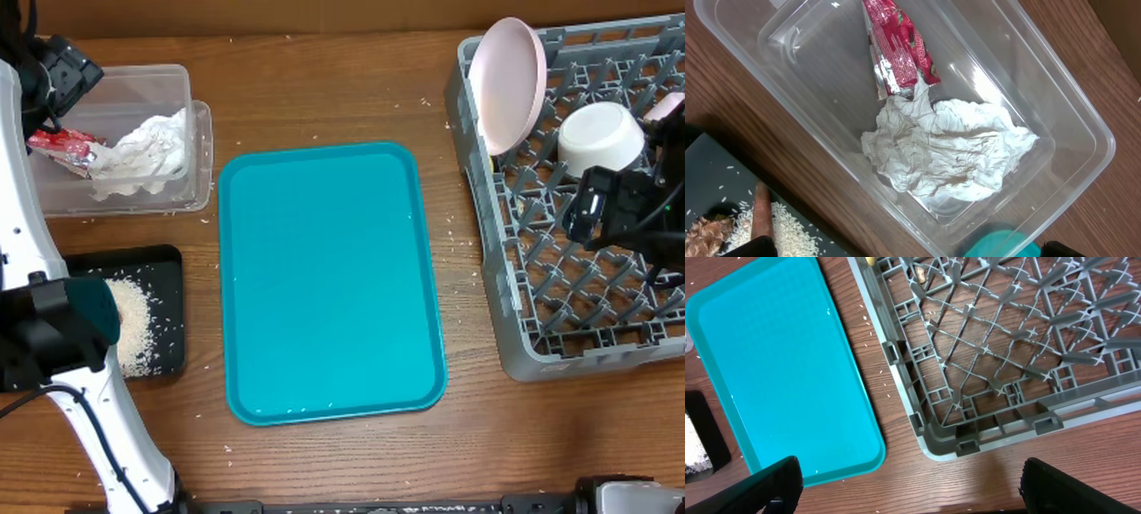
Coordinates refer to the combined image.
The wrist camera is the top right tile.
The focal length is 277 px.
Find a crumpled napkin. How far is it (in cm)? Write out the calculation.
Location: (947, 157)
Edges: (886, 101), (1001, 188)
Span in pixels = √((1001 − 886)² + (188 − 101)²) = 144 px
Actual span ≈ 15.6 cm
Distance from the camera = focal length × actual span / span in pixels = 277 × 15.6 / 144 = 30.0 cm
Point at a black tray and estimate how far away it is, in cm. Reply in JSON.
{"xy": [687, 170], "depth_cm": 29.2}
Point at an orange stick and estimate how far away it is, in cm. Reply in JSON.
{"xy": [762, 212], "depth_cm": 29.1}
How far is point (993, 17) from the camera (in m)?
0.308
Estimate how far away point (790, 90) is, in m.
0.292
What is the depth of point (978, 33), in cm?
31.3
